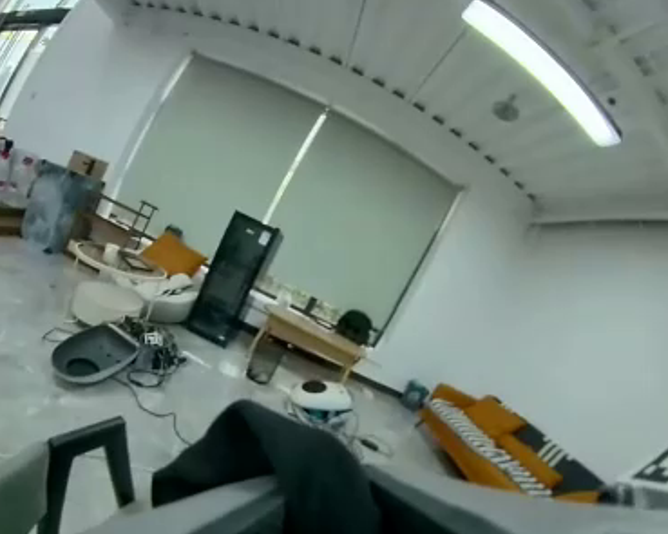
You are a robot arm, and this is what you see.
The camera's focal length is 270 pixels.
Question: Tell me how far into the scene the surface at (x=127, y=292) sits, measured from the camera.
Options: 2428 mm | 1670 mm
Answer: 1670 mm

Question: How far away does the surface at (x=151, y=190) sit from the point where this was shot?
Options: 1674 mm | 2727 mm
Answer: 2727 mm

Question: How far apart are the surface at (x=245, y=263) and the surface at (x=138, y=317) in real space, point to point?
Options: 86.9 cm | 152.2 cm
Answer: 86.9 cm

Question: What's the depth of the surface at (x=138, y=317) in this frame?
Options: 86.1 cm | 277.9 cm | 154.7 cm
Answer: 154.7 cm

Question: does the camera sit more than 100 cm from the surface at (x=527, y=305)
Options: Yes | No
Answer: Yes

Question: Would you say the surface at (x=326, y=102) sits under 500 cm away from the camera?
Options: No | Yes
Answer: Yes

